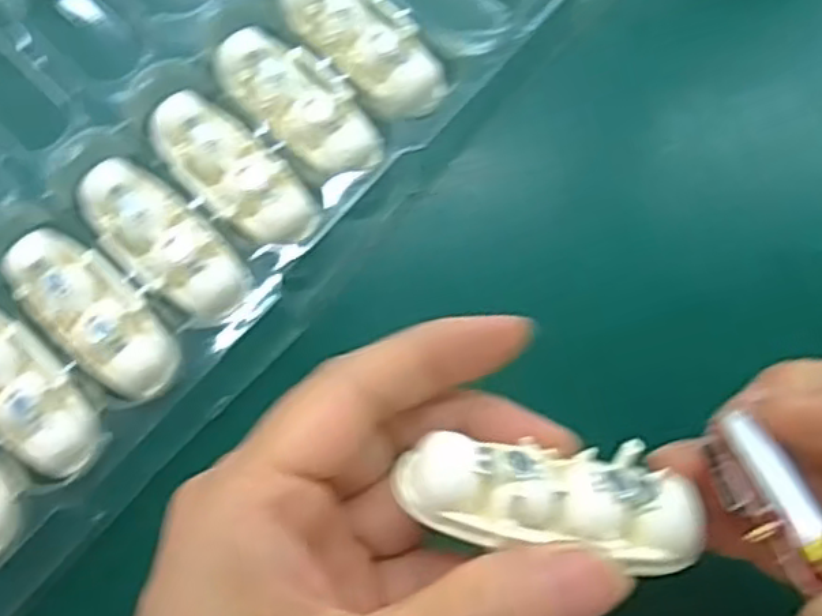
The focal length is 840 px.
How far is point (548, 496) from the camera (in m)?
0.170
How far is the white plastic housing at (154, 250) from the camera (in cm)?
26.1
